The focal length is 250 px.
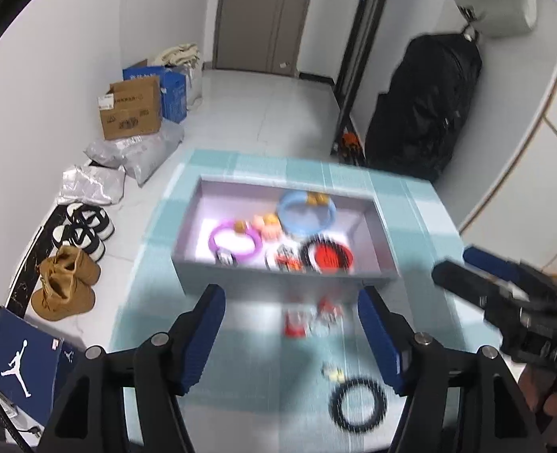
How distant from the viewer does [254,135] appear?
123.7 cm

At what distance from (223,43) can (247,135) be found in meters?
1.513

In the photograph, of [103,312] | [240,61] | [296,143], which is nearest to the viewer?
[103,312]

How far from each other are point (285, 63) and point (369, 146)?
1972 millimetres

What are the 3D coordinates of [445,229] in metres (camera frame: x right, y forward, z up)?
(0.264, 0.324, -0.004)

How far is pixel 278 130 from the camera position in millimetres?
1310

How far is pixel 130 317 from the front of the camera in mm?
184

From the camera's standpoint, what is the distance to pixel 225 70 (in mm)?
2071

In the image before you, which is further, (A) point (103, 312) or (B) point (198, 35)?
(B) point (198, 35)

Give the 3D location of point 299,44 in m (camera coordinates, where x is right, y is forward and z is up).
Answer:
(0.173, 1.875, 1.736)

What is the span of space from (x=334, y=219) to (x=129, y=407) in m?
0.268

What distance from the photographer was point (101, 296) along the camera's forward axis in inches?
22.61

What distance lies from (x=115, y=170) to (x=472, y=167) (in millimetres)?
1182

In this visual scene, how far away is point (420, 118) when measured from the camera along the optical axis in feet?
1.431

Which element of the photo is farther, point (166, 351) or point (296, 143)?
point (296, 143)

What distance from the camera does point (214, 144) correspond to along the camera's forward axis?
1.133 metres

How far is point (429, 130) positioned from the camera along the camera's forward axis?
1.443 feet

